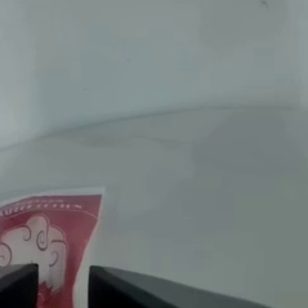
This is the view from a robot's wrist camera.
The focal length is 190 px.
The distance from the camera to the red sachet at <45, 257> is 3.6 inches.
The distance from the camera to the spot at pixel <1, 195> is 6.3 inches.
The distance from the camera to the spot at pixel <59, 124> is 9.5 inches.
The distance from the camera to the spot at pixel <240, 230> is 5.4 inches.
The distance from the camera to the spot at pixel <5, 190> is 6.5 inches.
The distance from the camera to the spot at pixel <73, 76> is 8.4 inches.
